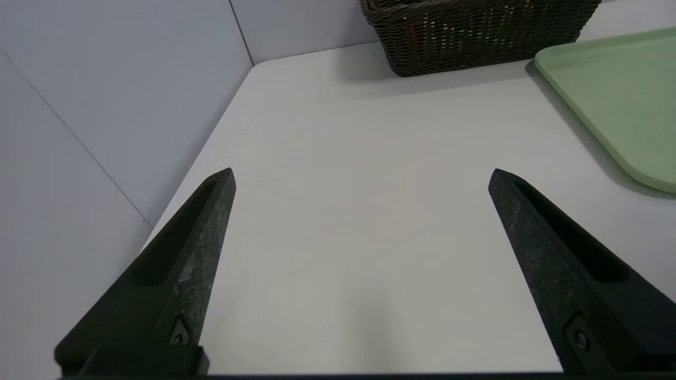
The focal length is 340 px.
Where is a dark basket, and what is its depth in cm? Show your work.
Location: (475, 36)
Edges: (378, 38), (576, 38)
Span in the image = 576 - 378 = 198 px
Actual span: about 24.9 cm
Depth = focal length * actual span / span in the image = 340 * 24.9 / 198 = 42.8 cm
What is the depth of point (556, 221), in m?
0.093
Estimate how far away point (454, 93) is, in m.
0.412
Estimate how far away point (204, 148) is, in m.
0.449
